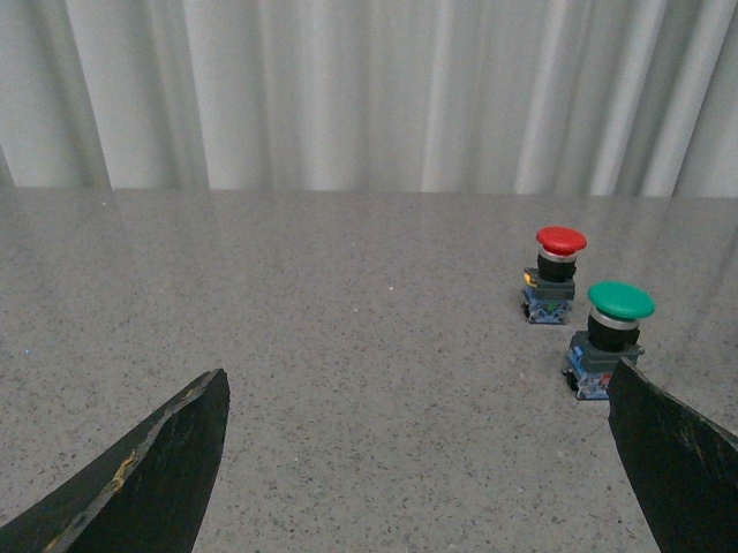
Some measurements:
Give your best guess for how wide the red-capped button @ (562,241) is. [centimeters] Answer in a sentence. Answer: The true width of the red-capped button @ (562,241) is 3.7 cm.
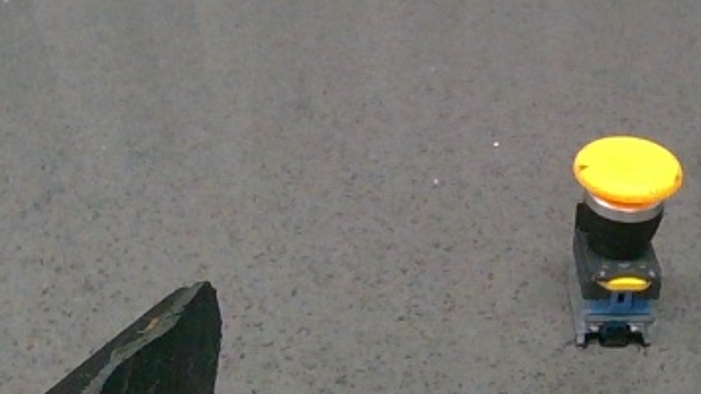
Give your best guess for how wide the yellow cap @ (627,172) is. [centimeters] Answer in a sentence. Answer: The true width of the yellow cap @ (627,172) is 3.8 cm.
